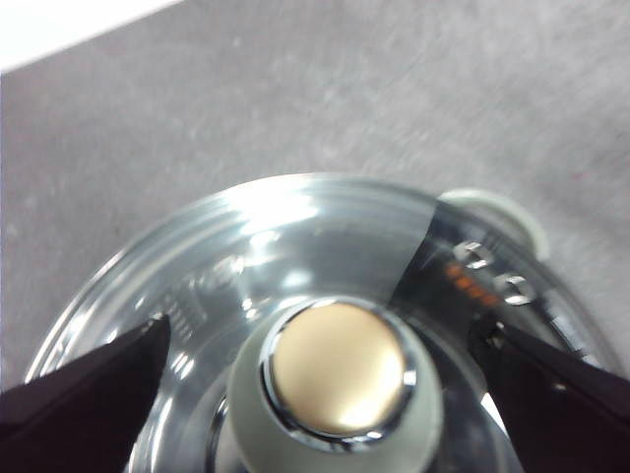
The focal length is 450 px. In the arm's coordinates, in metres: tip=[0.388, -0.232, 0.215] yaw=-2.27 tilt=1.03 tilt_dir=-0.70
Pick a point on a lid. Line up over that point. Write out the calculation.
Lid: pixel (263, 246)
Where the gripper would land: (322, 339)
Gap right in the image: about -0.033 m
Gap up in the image: about 0.090 m
Image right, in the arm's axes = (cos(yaw), sin(yaw)) = (cos(-2.27), sin(-2.27)) = (-0.644, -0.765)
Image up, in the arm's axes = (-sin(yaw), cos(yaw)) = (0.765, -0.644)
Move = gap right * image right + gap up * image up = -0.033 * (-0.644, -0.765) + 0.090 * (0.765, -0.644) = (0.090, -0.033) m
New position = tip + move = (0.388, -0.232) + (0.090, -0.033) = (0.478, -0.265) m
Distance to move = sqrt(0.090^2 + (-0.033)^2) = 0.096 m
Lined up to begin with (within 0.02 m)? 0.096 >= 0.02, so no
